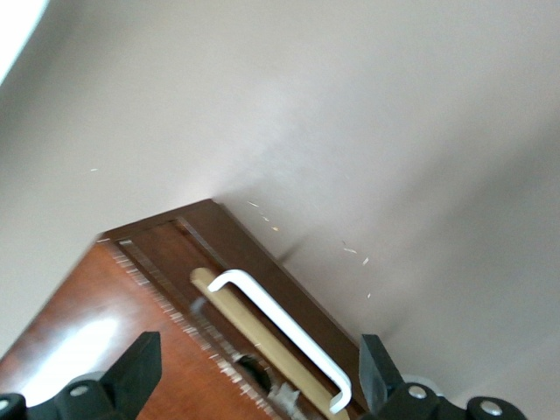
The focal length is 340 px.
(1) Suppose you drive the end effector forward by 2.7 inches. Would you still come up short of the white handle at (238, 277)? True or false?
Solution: true
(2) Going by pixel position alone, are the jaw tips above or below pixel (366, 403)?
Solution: above
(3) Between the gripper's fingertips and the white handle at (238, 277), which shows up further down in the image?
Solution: the gripper's fingertips
